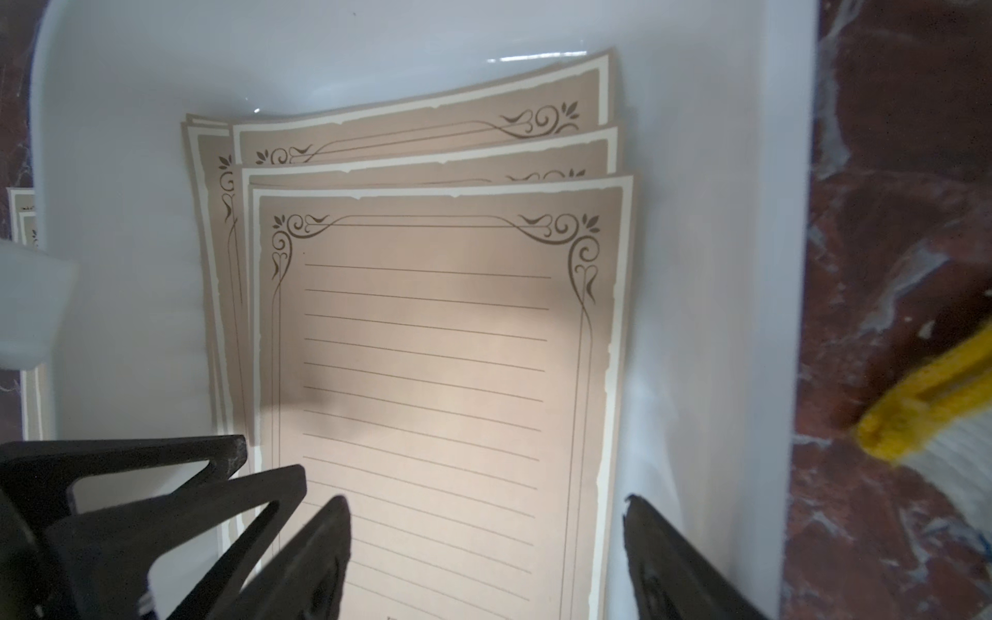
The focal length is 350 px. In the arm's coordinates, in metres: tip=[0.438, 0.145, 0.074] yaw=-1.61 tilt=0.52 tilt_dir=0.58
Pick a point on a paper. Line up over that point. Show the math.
Paper: pixel (439, 302)
Going straight down, the gripper lands at: (529, 433)
Error right in the image ≈ -0.041 m
Error up in the image ≈ 0.052 m
Image right, in the arm's axes = (cos(yaw), sin(yaw)) = (cos(-1.61), sin(-1.61)) = (-0.039, -0.999)
Image up, in the arm's axes = (-sin(yaw), cos(yaw)) = (0.999, -0.039)
Move = error right · image right + error up · image up = -0.041 · (-0.039, -0.999) + 0.052 · (0.999, -0.039) = (0.054, 0.039) m
New position = tip + move = (0.438, 0.145) + (0.054, 0.039) = (0.492, 0.184) m
Length of the move = √(0.054² + 0.039²) = 0.067 m
Lined up before moving (within 0.02 m)? 0.067 ≥ 0.02, so no
